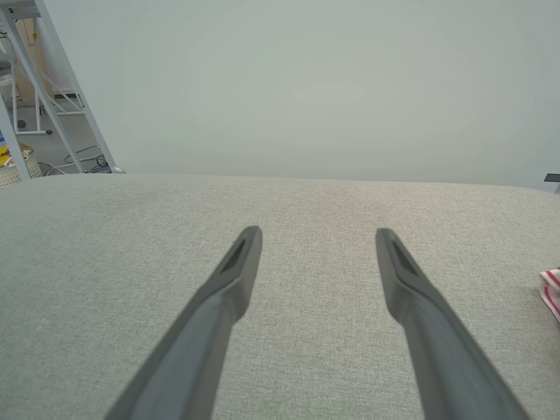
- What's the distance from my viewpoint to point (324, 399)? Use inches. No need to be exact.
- 8 inches
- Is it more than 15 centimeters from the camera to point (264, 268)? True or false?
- true
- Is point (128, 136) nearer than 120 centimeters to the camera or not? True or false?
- true
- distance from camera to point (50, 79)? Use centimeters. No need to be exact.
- 268 centimeters
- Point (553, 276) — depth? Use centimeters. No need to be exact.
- 24 centimeters
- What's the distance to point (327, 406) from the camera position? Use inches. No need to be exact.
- 8 inches
